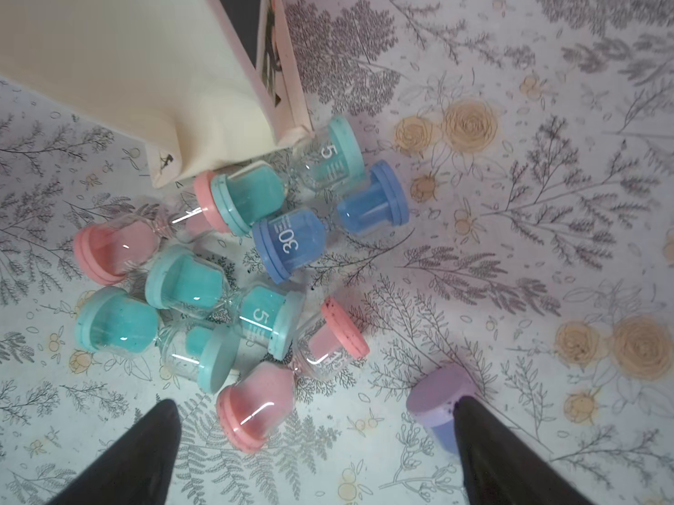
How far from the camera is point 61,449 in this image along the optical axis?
230 millimetres

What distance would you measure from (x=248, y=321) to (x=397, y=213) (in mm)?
116

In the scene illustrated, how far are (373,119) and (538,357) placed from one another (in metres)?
0.200

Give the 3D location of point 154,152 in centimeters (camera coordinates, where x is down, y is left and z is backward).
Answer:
(-7.7, 15.1, -24.0)

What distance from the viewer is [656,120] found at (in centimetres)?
23.7

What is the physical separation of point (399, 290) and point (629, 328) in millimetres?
157

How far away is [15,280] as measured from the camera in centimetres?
23.9

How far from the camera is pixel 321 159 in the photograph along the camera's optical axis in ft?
0.664

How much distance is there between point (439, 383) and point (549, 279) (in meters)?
0.107

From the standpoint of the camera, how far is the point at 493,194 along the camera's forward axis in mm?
235

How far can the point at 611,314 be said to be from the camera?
229mm

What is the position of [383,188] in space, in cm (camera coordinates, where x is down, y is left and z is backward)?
(-3.8, -2.8, -19.4)

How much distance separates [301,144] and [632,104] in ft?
0.801

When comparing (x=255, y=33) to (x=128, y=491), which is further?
(x=255, y=33)

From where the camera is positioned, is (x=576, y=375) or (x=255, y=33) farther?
(x=576, y=375)

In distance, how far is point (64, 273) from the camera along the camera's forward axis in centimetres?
23.9

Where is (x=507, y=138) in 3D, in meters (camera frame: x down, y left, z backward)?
(-0.080, -0.127, -0.238)

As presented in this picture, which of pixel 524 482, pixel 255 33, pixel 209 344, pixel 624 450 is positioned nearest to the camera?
pixel 524 482

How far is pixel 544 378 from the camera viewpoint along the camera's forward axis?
227 millimetres

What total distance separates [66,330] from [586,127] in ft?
1.406

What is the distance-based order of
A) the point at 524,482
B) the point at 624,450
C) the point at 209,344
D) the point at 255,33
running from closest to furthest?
the point at 524,482 → the point at 255,33 → the point at 209,344 → the point at 624,450

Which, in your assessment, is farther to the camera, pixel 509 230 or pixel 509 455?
pixel 509 230

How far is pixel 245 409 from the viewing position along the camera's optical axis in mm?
194
